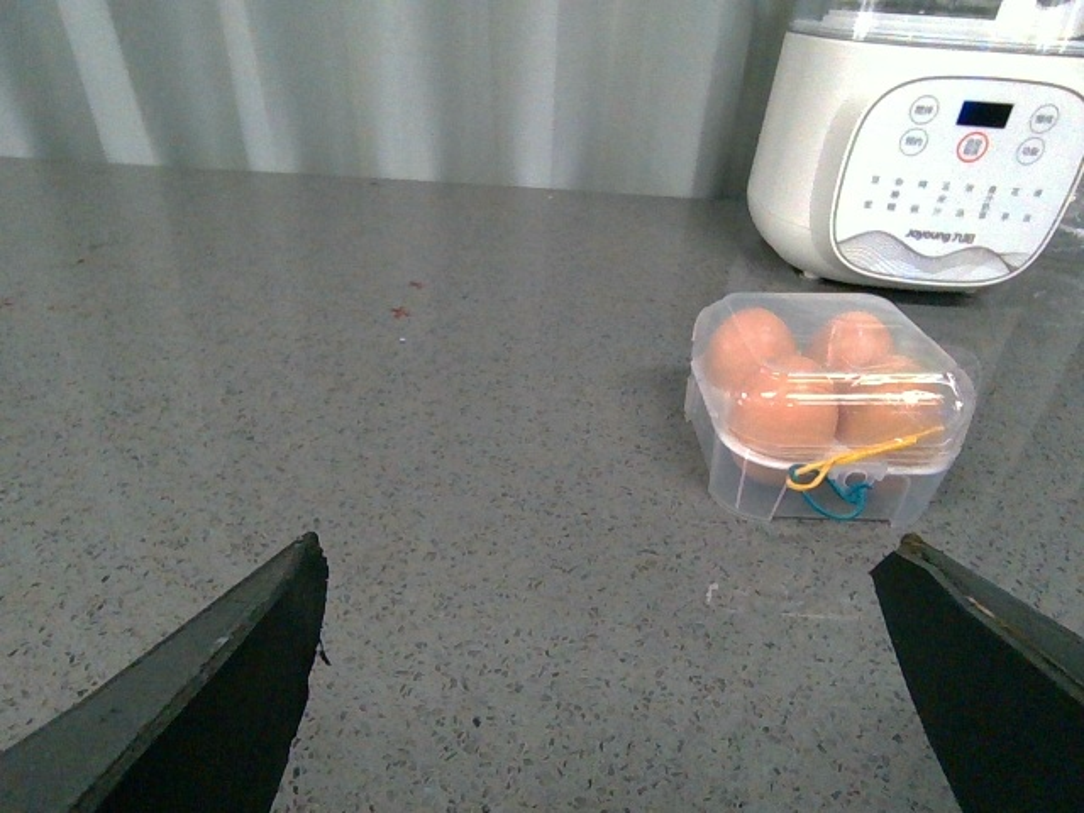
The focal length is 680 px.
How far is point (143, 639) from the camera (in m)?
0.213
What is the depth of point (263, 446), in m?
0.307
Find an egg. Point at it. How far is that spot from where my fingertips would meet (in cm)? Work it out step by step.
Where the fingertips would meet: pixel (600, 559), depth ≈ 10.2 cm
Egg: pixel (754, 337), depth ≈ 28.9 cm
Forward = object depth - fingertip depth = 28.9 - 10.2 = 18.7 cm
Right of the fingertips ≈ 8.2 cm
Down from the fingertips ≈ -5.5 cm
Distance = √(forward² + right² + down²) = √(18.7² + 8.2² + (-5.5)²) = 21.1 cm
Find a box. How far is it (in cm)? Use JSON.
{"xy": [830, 385], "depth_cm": 25.8}
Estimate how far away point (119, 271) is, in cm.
48.5
